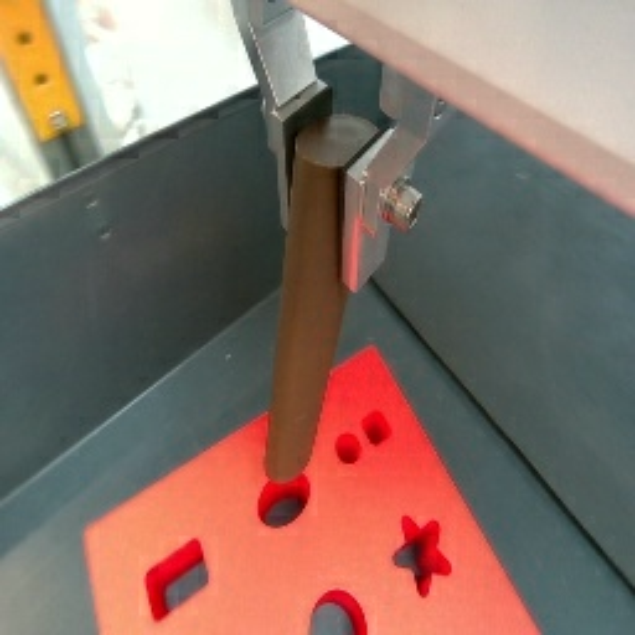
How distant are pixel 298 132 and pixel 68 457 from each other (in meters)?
0.302

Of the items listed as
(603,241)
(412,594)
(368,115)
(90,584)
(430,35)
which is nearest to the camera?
(430,35)

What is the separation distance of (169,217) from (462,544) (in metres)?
0.278

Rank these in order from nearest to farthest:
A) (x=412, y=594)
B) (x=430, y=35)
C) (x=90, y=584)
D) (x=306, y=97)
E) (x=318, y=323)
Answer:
(x=430, y=35) < (x=306, y=97) < (x=318, y=323) < (x=412, y=594) < (x=90, y=584)

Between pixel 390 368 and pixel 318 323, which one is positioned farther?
pixel 390 368

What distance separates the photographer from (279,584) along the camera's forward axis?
240 millimetres

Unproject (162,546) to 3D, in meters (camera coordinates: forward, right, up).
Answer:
(0.246, -0.094, -0.110)

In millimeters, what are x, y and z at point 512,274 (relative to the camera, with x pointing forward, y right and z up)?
(335, 176, 28)

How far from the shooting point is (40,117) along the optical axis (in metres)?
0.266

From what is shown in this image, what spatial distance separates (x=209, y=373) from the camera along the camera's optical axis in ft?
1.171

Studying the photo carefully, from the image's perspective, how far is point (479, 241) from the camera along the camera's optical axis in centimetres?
35.0

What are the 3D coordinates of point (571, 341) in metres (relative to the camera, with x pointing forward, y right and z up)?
(0.310, 0.211, -0.014)

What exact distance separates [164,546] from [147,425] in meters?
0.107

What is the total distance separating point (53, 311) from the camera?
27.5 centimetres

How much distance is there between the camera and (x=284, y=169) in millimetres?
134

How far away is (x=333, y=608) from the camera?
26.8 centimetres

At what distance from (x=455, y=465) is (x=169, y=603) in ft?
0.779

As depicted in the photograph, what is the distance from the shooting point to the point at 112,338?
31.0 centimetres

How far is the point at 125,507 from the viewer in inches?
10.03

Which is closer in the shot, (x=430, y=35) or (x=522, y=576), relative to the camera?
(x=430, y=35)

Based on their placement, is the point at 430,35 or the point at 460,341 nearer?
the point at 430,35

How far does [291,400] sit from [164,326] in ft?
0.630

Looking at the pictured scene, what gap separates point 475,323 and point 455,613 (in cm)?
18.6
